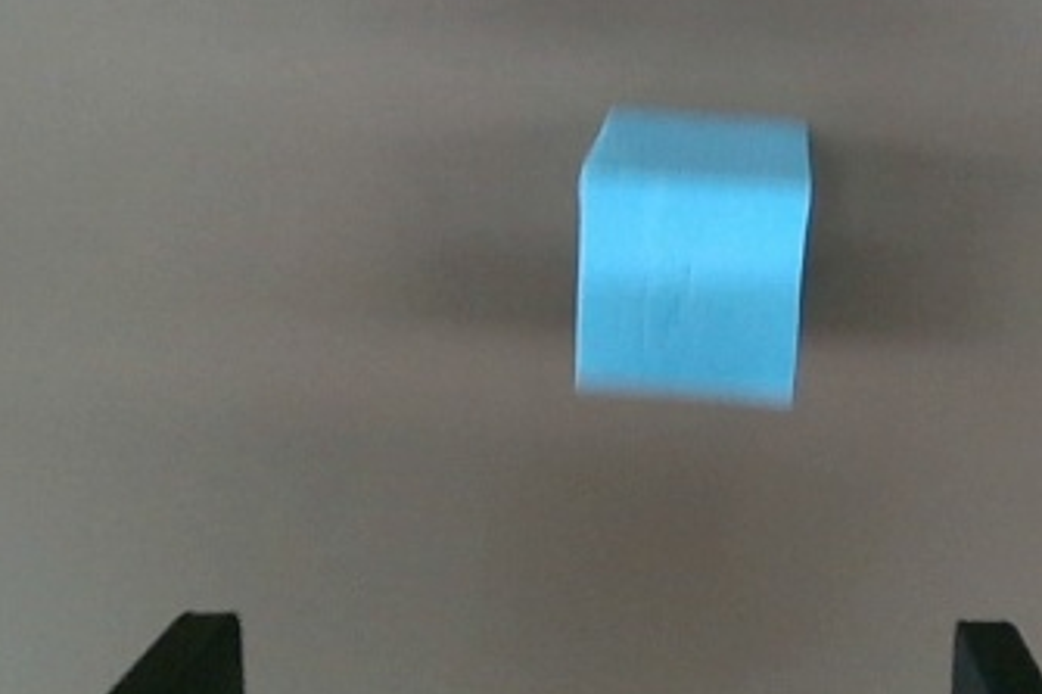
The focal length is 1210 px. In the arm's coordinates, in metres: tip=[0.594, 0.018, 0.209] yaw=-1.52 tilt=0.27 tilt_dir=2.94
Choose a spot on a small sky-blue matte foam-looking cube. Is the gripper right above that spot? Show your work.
Small sky-blue matte foam-looking cube: at (692, 197)
Where the gripper would land: (678, 222)
Error right in the image ≈ 0.003 m
Error up in the image ≈ 0.007 m
Image right, in the arm's axes = (cos(yaw), sin(yaw)) = (cos(-1.52), sin(-1.52)) = (0.051, -0.999)
Image up, in the arm's axes = (-sin(yaw), cos(yaw)) = (0.999, 0.051)
Move = error right × image right + error up × image up = 0.003 × (0.051, -0.999) + 0.007 × (0.999, 0.051) = (0.007, -0.003) m
Target = tip + move = (0.594, 0.018) + (0.007, -0.003) = (0.601, 0.015) m
Length of the move = √(0.007² + (-0.003)²) = 0.008 m
Lined up (within 0.02 m)? 0.008 < 0.02, so yes
